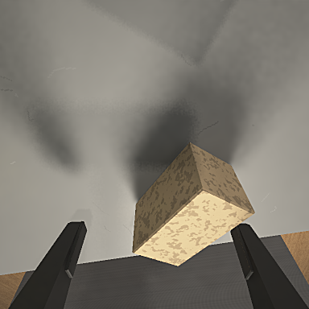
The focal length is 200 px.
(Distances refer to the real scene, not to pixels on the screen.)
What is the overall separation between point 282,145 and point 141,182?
0.288ft

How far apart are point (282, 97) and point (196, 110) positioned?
0.140 feet

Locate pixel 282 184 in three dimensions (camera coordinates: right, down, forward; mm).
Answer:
(87, 21, 134)

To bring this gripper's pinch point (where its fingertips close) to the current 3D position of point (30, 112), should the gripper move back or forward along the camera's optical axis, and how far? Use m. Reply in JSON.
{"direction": "back", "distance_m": 0.020}

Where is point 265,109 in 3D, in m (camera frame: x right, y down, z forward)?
(0.057, -0.023, 0.101)

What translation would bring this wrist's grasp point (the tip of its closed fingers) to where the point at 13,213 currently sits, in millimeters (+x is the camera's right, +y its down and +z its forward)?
(-107, 0, 27)

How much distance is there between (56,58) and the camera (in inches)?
3.39

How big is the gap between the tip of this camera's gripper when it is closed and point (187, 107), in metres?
0.072

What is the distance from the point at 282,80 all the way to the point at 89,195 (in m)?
0.131

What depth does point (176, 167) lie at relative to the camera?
0.113m

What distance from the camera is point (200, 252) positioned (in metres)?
0.467

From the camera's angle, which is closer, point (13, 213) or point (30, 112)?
point (30, 112)

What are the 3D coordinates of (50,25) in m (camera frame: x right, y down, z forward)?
(-0.041, -0.051, 0.079)

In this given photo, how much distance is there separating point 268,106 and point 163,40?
62 millimetres

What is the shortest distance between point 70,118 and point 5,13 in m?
0.046

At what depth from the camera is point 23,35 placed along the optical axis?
0.081 meters

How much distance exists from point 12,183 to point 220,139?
133mm

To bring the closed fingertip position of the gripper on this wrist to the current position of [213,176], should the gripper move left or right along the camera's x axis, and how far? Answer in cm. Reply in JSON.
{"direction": "right", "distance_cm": 2.6}

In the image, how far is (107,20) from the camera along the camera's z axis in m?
0.078

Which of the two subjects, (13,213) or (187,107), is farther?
(13,213)

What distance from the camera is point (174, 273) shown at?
44.5cm

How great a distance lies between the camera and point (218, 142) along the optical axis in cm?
11.3

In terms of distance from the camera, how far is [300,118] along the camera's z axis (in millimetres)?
104

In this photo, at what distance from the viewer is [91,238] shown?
170mm
